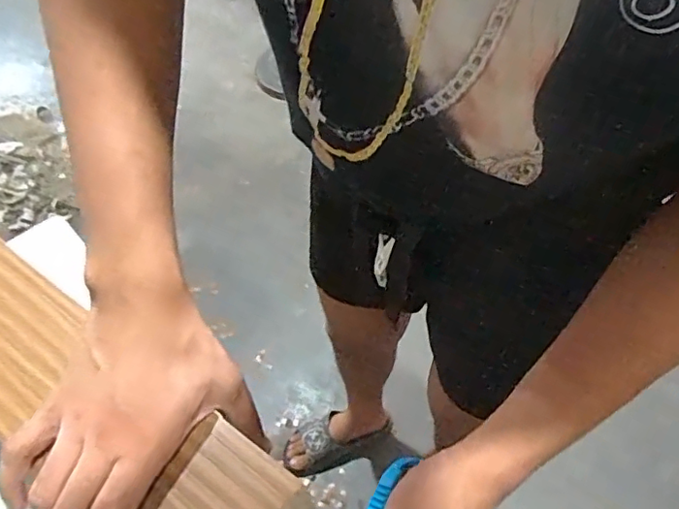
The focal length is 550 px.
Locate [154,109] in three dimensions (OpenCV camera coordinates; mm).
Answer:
(-118, -92, 370)

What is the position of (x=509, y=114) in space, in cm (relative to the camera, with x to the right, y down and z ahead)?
(8.8, -7.1, 28.6)

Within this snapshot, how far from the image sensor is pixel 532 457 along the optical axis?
33.1 centimetres

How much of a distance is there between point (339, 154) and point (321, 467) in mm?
1065

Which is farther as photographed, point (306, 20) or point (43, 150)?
point (43, 150)

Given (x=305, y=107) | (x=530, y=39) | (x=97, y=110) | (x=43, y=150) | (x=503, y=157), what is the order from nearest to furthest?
(x=530, y=39)
(x=503, y=157)
(x=97, y=110)
(x=305, y=107)
(x=43, y=150)

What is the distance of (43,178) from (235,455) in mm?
1966

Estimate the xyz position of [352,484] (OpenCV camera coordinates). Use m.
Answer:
(0.033, 0.569, 1.301)

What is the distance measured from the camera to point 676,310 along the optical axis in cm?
33.4

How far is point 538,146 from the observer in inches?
11.90

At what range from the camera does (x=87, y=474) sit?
312 mm

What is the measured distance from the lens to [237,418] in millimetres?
358

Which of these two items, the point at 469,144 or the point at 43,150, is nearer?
the point at 469,144

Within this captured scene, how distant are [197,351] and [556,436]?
9.21 inches

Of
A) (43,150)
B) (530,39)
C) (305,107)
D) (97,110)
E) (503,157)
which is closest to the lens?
(530,39)

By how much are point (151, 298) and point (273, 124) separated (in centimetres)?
195.6

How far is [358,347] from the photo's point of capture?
1086 millimetres

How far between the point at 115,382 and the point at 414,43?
0.254 metres

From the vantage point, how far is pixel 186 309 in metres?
0.349

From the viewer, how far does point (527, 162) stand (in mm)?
315

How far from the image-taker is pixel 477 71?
0.276 meters

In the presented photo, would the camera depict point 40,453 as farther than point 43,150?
No

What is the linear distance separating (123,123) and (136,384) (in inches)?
6.24
